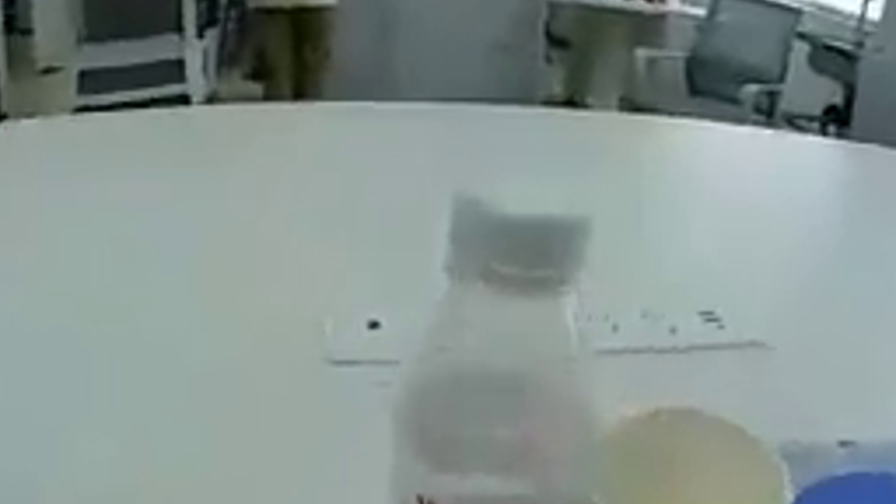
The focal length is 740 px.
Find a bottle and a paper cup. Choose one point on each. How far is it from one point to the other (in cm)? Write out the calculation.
Bottle: pixel (491, 418), depth ≈ 17.2 cm
Paper cup: pixel (691, 488), depth ≈ 25.3 cm
Difference in the image plane ≈ 7.5 cm
Depth difference = 25.3 − 17.2 = 8.1 cm
Straight-line distance = √(difference in the image plane² + depth difference²) = √(7.5² + 8.1²) = 11.0 cm
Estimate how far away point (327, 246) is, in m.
0.535
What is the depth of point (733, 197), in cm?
74.5
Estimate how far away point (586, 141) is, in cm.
85.8
